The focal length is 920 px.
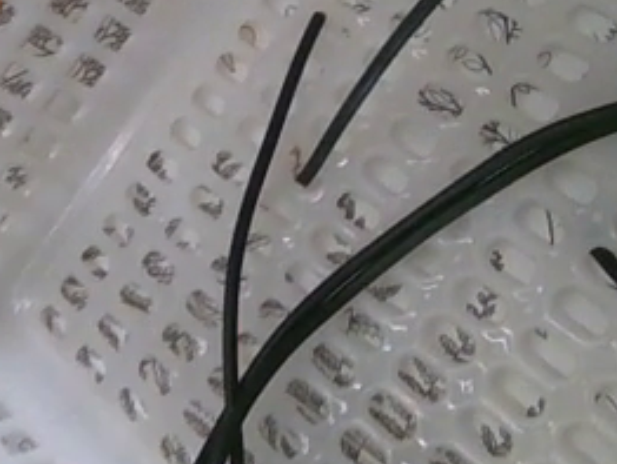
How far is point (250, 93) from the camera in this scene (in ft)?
0.702

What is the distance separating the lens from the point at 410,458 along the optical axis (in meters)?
0.185

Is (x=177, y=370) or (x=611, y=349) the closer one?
(x=611, y=349)

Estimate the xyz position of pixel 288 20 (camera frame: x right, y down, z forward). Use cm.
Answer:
(-0.5, -4.9, 21.4)

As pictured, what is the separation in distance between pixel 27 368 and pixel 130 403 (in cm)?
2.9

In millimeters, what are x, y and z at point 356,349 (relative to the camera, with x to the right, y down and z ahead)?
(9, 24, 193)

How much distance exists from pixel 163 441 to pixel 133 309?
0.031m

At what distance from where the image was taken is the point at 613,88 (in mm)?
183

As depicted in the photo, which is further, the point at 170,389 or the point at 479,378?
the point at 170,389

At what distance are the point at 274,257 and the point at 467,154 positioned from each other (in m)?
0.047

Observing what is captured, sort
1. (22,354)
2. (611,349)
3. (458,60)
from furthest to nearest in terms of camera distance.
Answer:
(22,354) > (458,60) > (611,349)

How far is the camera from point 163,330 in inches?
8.32

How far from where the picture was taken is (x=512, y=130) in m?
0.189

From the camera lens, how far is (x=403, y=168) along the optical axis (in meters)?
0.197

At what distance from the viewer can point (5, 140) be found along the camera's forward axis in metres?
0.208

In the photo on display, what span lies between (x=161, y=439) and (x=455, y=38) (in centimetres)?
10.9

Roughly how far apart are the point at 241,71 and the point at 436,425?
0.299ft

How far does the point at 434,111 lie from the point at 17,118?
9.4cm

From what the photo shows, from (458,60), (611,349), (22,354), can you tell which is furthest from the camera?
(22,354)

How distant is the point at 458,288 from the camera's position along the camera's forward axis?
0.188 meters

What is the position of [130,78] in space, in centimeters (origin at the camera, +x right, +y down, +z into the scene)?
(-4.3, -3.7, 21.9)

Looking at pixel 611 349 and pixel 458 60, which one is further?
pixel 458 60

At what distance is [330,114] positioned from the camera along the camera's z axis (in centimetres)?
20.5
